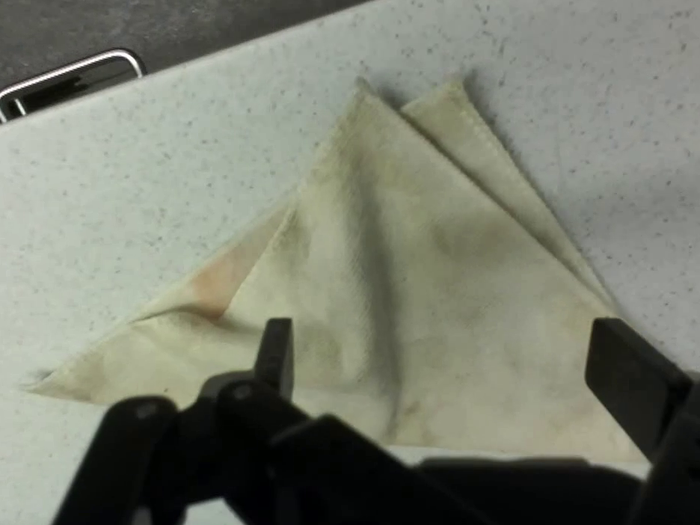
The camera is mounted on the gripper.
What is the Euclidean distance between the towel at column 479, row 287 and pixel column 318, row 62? Roughly 130 mm in a straight line.
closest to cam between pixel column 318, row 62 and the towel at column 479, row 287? Pixel column 318, row 62 is closest.
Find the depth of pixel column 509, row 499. The camera is 88 mm from pixel column 509, row 499.
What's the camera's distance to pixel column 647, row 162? It's about 241 mm away.
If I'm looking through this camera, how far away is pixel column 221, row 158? I'd say 249 mm.
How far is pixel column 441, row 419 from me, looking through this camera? 314 mm from the camera.
